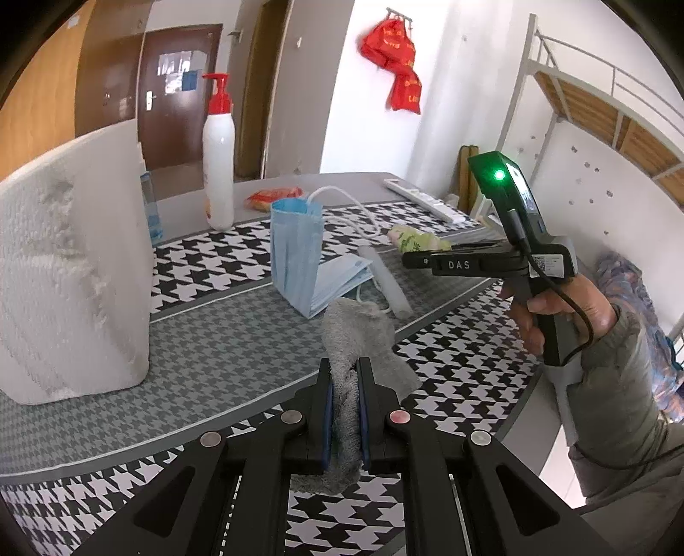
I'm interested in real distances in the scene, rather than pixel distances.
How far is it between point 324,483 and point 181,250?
0.287 m

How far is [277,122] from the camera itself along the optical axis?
1548 mm

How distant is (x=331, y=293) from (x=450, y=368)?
125 mm

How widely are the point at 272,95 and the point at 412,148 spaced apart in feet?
3.660

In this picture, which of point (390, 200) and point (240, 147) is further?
point (240, 147)

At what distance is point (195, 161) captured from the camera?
2.798 metres

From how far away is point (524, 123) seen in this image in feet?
4.772

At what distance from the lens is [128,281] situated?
0.142 metres

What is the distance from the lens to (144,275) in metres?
0.189

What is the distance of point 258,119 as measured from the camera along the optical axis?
6.861 feet

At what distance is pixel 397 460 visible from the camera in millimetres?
62

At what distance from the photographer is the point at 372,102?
46.18 inches

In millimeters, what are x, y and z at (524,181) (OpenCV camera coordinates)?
(156, -100, 172)

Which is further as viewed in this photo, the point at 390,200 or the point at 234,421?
the point at 390,200

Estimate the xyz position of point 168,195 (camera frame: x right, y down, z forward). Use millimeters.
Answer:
(-1684, -979, 1982)

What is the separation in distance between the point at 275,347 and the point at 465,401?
0.522 ft

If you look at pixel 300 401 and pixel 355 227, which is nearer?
pixel 300 401
